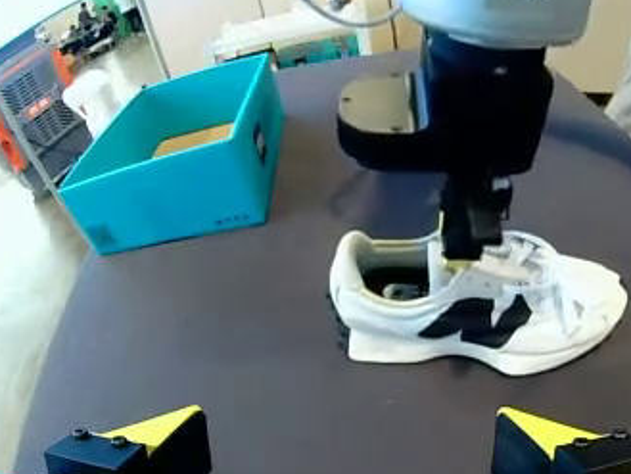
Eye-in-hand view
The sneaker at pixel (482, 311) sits 31 centimeters from the camera.
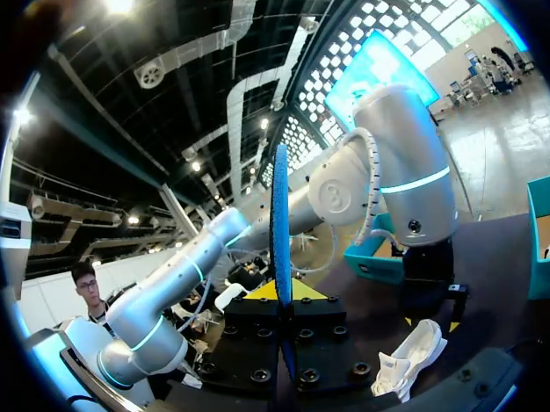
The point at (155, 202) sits 647 centimeters from the camera.
